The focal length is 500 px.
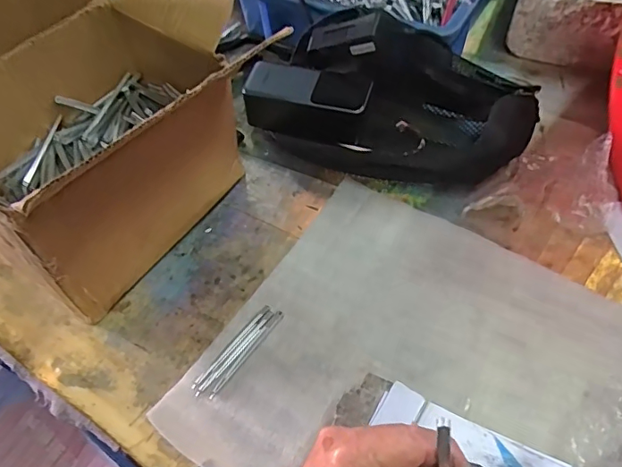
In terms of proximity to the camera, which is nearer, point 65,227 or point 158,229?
point 65,227

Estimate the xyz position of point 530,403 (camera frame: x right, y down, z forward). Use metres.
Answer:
(0.164, 0.128, 0.382)

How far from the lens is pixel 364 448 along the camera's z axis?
0.246 metres

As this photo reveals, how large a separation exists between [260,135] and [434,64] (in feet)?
0.631

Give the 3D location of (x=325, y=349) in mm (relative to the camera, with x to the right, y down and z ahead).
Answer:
(11, 96, 412)

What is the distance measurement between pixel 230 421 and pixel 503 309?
0.794ft

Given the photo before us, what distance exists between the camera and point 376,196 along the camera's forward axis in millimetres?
505

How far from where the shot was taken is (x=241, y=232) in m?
0.496

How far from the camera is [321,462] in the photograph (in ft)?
0.828

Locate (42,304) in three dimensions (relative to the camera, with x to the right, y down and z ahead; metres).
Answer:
(-0.249, 0.066, 0.447)

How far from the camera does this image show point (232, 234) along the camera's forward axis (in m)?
0.494

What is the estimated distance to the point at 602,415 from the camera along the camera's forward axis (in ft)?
1.181

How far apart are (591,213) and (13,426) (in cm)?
72.5

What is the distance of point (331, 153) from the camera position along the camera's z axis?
0.513 m

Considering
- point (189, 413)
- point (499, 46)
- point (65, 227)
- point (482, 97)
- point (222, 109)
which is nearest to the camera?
point (65, 227)

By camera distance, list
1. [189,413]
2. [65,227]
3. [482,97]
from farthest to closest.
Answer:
[482,97], [189,413], [65,227]

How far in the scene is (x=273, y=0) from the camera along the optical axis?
1.899 ft

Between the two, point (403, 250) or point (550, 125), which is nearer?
point (403, 250)

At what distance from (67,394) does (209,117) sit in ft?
0.837

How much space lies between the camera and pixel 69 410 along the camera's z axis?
39.9cm

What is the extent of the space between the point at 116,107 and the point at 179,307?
20.5 cm

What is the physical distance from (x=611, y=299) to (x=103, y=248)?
0.414 m

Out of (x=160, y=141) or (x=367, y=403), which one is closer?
(x=367, y=403)
